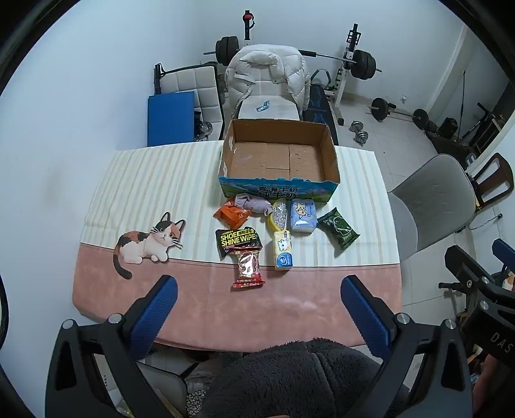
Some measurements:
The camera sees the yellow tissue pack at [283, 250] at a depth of 48 centimeters.
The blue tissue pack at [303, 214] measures 8 centimeters across.
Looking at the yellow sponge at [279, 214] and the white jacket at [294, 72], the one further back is the white jacket.
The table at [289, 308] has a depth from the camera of 48 centimeters.
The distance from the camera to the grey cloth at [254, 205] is 56 centimeters.
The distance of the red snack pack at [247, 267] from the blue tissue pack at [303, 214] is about 21 centimeters.
